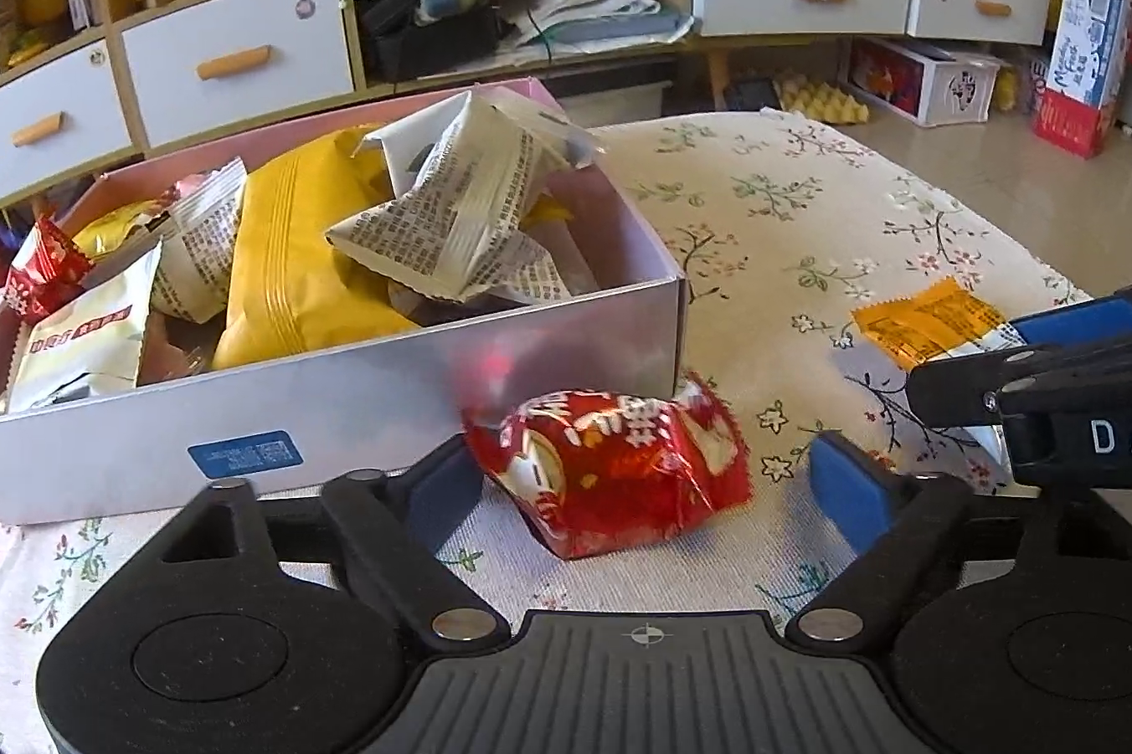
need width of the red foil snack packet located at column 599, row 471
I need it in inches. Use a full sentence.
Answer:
The width across the red foil snack packet located at column 599, row 471 works out to 1.5in.
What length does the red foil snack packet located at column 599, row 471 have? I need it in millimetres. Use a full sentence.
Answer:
From one end to the other, the red foil snack packet located at column 599, row 471 is roughly 56mm.
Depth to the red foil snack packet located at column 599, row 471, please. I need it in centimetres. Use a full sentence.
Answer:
The range from the camera to the red foil snack packet located at column 599, row 471 is 13.4cm.
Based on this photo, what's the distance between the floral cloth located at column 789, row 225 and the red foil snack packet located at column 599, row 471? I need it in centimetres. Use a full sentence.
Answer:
distance from the floral cloth located at column 789, row 225 to the red foil snack packet located at column 599, row 471 is roughly 17.2cm
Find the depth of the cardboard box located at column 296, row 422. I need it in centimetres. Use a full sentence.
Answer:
Seen from the camera, the cardboard box located at column 296, row 422 lies at a depth of 13.9cm.
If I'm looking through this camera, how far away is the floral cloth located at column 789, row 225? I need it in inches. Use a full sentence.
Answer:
The floral cloth located at column 789, row 225 has a depth from the camera of 10.7in.
